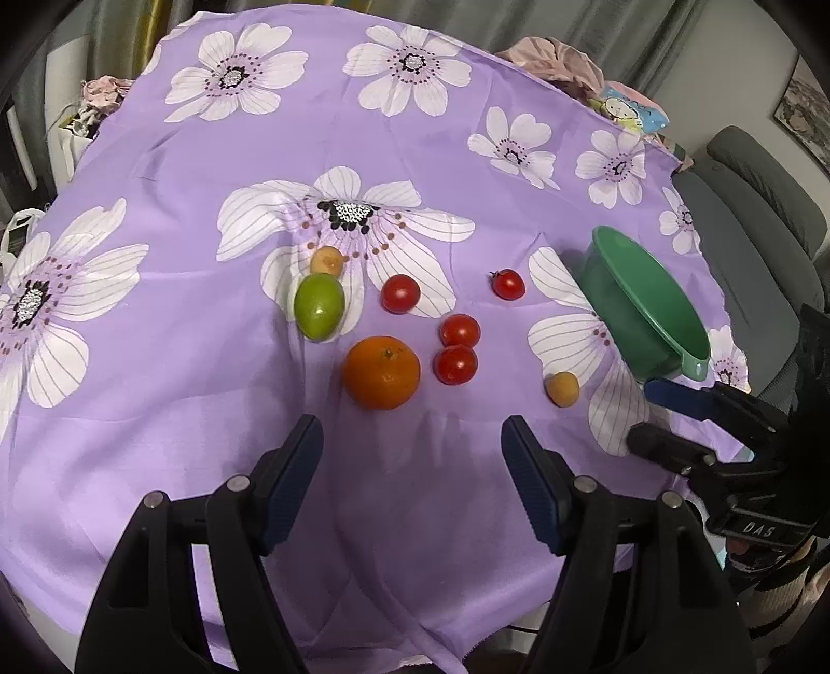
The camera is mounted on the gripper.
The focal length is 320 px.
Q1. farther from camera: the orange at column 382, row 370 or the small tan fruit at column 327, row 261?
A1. The small tan fruit is further.

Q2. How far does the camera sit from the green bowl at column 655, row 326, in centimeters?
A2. It's roughly 22.0 cm from the lens.

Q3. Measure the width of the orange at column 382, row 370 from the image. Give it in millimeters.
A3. I'd put it at 43 mm.

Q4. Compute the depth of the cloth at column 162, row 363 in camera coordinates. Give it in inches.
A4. Looks like 5.8 in.

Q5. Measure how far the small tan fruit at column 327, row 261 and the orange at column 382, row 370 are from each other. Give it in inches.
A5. roughly 4.0 in

